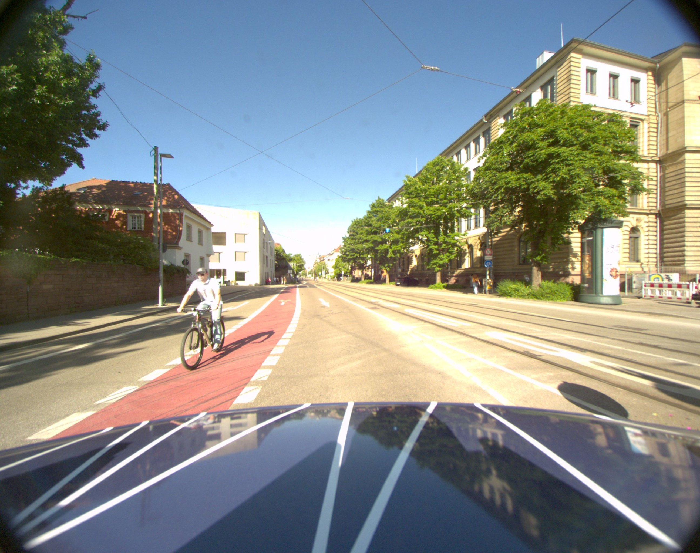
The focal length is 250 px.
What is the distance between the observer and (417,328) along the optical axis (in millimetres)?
7801

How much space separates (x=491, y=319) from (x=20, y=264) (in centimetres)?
1721

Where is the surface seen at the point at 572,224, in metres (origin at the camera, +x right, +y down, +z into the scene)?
(13.96, -3.45, 15.49)

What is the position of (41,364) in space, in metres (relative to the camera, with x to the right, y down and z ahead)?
(-6.80, 1.87, 5.38)

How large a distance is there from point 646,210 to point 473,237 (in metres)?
13.8

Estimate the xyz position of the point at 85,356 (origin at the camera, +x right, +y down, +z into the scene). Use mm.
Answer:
(-6363, 1844, 5879)

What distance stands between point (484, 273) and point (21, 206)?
35621 millimetres

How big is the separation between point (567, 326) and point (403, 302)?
839cm

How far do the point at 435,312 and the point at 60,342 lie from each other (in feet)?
42.6

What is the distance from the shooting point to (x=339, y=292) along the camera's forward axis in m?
25.6

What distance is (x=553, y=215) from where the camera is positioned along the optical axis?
14216mm

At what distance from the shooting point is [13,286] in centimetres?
867

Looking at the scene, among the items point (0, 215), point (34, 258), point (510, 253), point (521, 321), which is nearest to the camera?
point (521, 321)

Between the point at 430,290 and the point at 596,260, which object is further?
the point at 430,290

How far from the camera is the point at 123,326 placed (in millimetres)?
9616

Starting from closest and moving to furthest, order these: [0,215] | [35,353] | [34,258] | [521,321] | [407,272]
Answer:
[35,353], [521,321], [34,258], [0,215], [407,272]

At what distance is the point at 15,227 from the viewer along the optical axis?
11011 mm

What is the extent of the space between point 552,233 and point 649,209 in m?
14.9

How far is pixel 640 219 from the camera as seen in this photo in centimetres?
2050

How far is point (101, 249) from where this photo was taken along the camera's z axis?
48.8 feet

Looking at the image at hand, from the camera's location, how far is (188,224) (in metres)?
24.6

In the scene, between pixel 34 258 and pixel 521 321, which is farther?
pixel 34 258

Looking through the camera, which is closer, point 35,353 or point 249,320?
point 35,353
